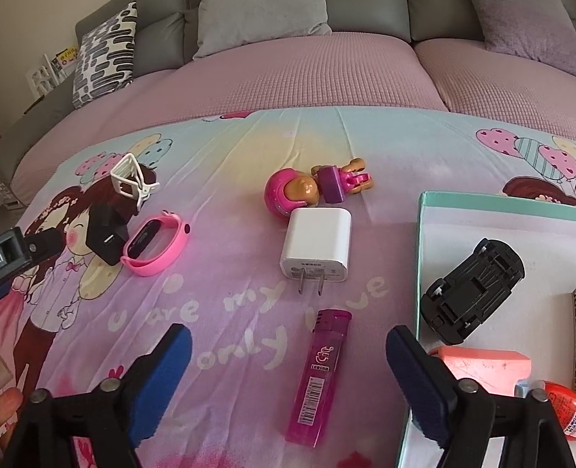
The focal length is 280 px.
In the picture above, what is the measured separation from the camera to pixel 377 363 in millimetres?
140

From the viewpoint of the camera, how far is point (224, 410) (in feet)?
0.455

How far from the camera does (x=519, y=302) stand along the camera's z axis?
0.131 metres

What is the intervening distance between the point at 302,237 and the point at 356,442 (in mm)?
126

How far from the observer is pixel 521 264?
0.124 metres

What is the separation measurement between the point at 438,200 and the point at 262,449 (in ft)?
0.613

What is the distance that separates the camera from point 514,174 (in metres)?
0.197

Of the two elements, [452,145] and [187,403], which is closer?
[187,403]

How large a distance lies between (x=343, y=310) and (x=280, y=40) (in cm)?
71.9

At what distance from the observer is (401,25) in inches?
24.84

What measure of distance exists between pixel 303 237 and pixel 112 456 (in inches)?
6.08

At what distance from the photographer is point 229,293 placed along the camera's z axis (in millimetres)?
190

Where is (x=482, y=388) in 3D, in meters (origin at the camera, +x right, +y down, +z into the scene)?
(0.061, 0.047, 0.062)

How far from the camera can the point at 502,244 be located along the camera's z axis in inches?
5.33

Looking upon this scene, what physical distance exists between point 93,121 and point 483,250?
95.2 centimetres

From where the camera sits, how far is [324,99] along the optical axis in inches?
14.67

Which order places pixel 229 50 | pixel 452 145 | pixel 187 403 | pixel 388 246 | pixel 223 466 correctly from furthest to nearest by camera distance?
pixel 229 50, pixel 452 145, pixel 388 246, pixel 187 403, pixel 223 466

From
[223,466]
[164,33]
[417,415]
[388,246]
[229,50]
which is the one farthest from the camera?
[164,33]

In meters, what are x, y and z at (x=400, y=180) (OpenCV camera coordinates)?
(0.093, -0.045, 0.218)

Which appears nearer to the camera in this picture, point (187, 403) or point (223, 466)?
point (223, 466)

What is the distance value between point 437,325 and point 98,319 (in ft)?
0.833

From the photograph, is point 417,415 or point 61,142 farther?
point 61,142

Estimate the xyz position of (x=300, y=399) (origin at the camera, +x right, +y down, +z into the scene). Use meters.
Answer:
(0.007, 0.086, 0.129)
